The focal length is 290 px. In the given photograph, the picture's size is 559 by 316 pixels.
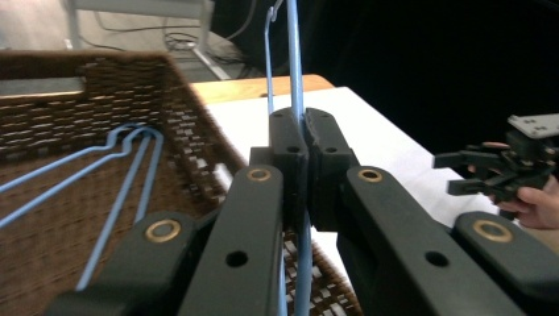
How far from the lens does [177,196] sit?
0.338 metres

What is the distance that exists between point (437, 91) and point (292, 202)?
4.356 ft

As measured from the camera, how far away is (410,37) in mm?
1236

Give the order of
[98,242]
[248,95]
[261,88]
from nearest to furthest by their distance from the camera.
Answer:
[98,242]
[248,95]
[261,88]

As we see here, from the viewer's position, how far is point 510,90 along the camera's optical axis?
1.016 m

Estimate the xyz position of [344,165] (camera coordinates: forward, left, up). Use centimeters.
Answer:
(8.8, -2.0, -0.2)

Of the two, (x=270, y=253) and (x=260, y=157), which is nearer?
(x=270, y=253)

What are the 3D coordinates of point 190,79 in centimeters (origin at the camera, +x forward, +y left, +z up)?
(175.2, 54.6, 48.3)

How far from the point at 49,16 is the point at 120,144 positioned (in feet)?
6.535

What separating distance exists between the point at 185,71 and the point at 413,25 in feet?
4.282

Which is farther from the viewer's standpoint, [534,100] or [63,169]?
[534,100]

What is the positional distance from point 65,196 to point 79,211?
24mm

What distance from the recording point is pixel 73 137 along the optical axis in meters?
0.341

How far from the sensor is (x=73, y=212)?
0.283m

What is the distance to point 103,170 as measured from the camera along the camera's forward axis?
12.97 inches

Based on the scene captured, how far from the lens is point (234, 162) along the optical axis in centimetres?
26.8

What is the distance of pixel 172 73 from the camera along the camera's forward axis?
1.099 ft
